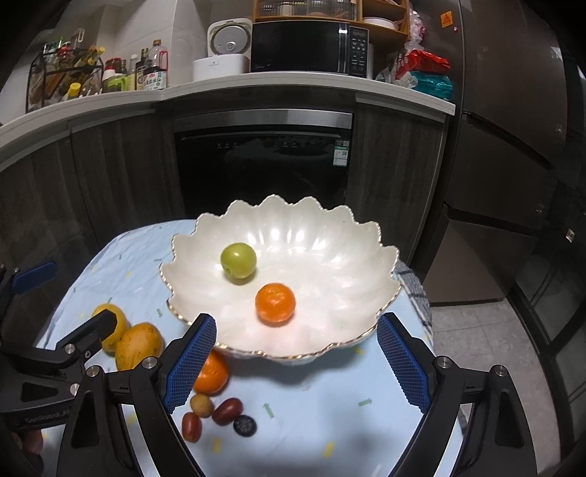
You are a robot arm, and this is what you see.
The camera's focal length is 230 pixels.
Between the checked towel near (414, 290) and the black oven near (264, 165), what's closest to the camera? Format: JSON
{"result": "checked towel"}
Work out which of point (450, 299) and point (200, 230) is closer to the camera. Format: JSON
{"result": "point (200, 230)"}
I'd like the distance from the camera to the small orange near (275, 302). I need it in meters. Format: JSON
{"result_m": 0.231}
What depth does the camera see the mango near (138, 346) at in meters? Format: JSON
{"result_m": 0.174}
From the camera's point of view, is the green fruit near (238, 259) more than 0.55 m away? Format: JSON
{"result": false}
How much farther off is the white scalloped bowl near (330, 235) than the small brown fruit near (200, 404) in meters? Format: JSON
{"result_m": 0.202}
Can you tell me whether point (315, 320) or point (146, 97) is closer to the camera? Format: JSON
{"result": "point (315, 320)"}
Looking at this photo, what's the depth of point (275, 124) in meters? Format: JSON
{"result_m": 0.601}
